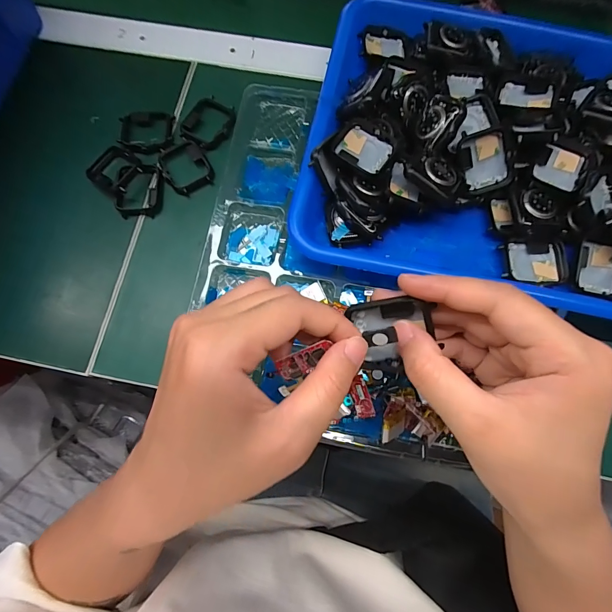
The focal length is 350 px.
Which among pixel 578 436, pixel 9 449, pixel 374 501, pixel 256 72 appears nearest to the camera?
pixel 578 436

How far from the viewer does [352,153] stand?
260 mm

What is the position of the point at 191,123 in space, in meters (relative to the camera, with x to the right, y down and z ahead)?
(-0.100, -0.158, 0.307)

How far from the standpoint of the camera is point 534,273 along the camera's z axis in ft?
0.853

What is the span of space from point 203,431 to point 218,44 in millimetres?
355

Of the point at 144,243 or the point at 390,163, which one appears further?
the point at 144,243

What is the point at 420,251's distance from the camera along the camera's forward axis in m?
0.267

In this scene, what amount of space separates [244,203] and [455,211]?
166mm

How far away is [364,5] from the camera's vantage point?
0.975 ft

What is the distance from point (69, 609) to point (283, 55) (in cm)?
46.0

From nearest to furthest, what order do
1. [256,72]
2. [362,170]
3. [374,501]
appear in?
[362,170]
[256,72]
[374,501]

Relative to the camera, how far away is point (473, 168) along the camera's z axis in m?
0.266

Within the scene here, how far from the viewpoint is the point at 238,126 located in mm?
302

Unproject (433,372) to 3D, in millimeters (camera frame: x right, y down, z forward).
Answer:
(55, 29, 154)

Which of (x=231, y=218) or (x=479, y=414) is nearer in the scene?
(x=479, y=414)

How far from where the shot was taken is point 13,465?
0.624 metres

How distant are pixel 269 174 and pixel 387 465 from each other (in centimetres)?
36.2

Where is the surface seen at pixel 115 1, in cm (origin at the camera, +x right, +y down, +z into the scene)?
(-58.5, -93.6, 109.0)

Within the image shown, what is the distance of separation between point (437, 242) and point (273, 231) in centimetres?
12.7

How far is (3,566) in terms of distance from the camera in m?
0.221

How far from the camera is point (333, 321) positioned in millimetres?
155

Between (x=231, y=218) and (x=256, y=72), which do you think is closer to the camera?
(x=231, y=218)

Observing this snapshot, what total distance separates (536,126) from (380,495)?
37.7 centimetres
